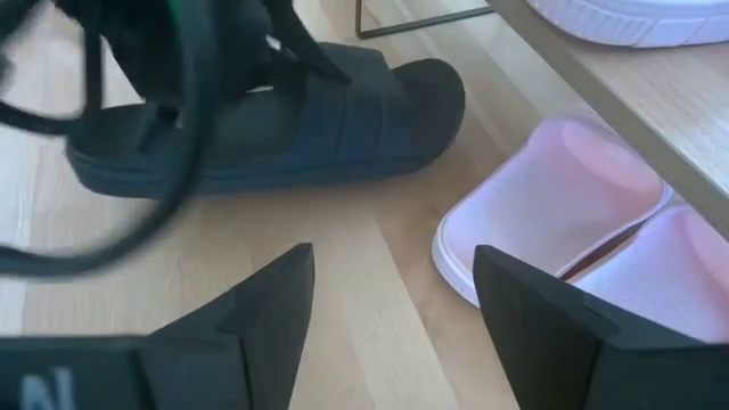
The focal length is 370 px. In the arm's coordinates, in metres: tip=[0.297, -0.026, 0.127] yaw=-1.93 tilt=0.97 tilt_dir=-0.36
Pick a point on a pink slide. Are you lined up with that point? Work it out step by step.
Pink slide: at (575, 188)
Spot straight below the gripper: (378, 366)
Offset right in the image ~ 0.152 m
Offset up in the image ~ 0.121 m
Image right, in the arm's axes = (cos(yaw), sin(yaw)) = (cos(-1.93), sin(-1.93)) = (-0.352, -0.936)
Image up, in the arm's axes = (-sin(yaw), cos(yaw)) = (0.936, -0.352)
Move = offset right * image right + offset up * image up = 0.152 * (-0.352, -0.936) + 0.121 * (0.936, -0.352) = (0.060, -0.185) m
New position = tip + move = (0.297, -0.026) + (0.060, -0.185) = (0.357, -0.211) m
Length of the move = sqrt(0.060**2 + (-0.185)**2) = 0.194 m
Lined up (within 0.02 m)? 0.194 >= 0.02, so no
